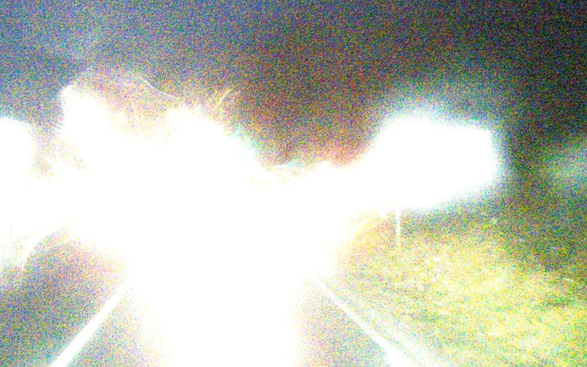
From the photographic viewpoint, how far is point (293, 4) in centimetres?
1740

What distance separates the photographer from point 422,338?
9268mm

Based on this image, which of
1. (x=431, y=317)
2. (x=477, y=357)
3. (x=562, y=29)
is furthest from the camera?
(x=562, y=29)

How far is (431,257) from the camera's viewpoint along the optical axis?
1468cm

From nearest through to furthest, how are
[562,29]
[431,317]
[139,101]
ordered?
[431,317] → [139,101] → [562,29]

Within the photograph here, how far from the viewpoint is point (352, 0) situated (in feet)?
57.0

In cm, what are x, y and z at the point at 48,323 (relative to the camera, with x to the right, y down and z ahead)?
(-288, 157, 1098)

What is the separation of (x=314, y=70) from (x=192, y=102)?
4442 millimetres

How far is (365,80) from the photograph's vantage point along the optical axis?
1761 cm

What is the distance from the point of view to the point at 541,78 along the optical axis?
57.0 ft

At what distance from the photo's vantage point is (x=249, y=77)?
45.1ft

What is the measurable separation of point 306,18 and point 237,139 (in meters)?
4.48

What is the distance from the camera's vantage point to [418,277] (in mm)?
14176

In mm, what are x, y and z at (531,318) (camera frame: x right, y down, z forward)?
(2362, 1278, 9541)

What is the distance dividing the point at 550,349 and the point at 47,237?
22.7 m

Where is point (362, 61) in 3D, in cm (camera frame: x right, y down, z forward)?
(127, -216, 1761)

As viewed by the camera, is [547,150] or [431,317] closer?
[431,317]

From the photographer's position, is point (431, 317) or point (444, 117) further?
point (444, 117)

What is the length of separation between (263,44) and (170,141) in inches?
75.7

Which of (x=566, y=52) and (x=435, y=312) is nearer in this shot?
(x=435, y=312)

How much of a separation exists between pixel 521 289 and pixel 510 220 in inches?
160

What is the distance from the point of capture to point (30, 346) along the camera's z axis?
9.18m

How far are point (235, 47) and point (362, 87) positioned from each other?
4.44 m
